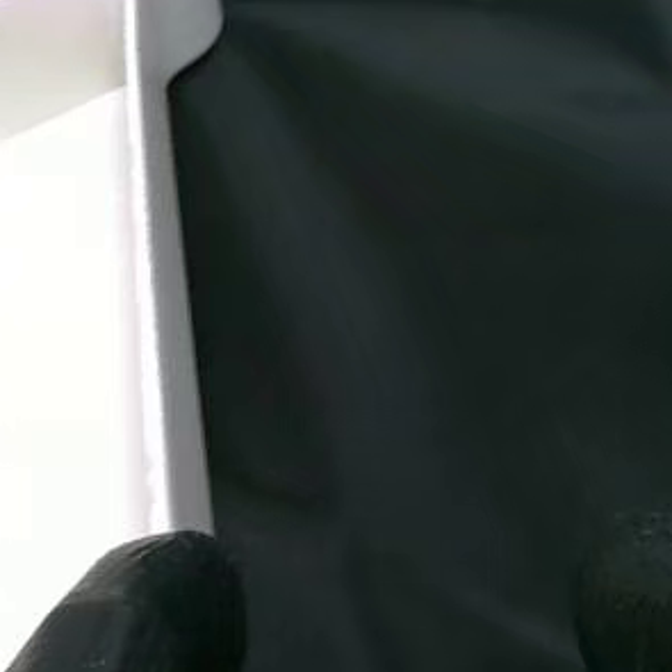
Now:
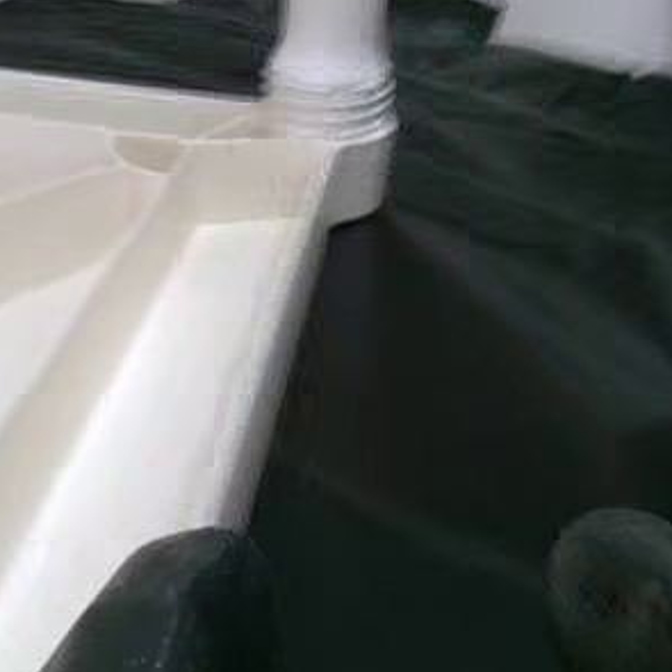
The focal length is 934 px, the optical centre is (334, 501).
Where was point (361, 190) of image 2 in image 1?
[189, 8]
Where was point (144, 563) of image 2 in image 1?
on the gripper
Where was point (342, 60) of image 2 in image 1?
out of view
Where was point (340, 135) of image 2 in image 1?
out of view
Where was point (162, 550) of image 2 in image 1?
on the gripper
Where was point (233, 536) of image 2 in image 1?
on the gripper
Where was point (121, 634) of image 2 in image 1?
on the gripper
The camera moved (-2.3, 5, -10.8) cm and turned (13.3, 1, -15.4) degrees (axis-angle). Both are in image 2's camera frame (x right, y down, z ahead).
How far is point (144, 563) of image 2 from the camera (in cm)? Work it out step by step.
Match in image 1: it moves with the camera, so can't triangulate
Depth by eye: about 8.4 cm
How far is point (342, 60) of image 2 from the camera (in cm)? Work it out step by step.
Match in image 1: out of view, so can't triangulate
Depth by eye: about 34.0 cm
